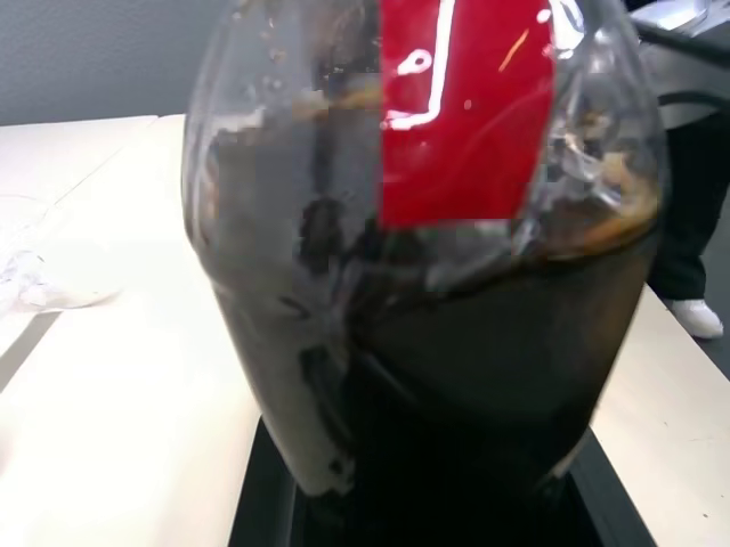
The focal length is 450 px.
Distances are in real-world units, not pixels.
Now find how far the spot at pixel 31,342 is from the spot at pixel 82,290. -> 4.3 cm
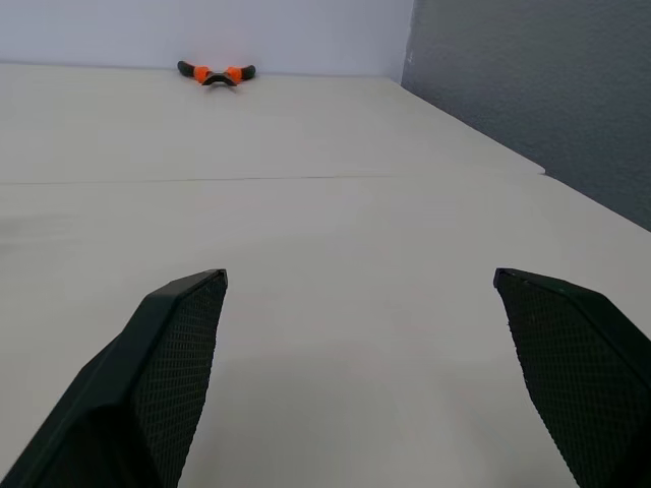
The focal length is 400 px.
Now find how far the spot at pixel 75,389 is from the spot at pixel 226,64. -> 65.7 cm
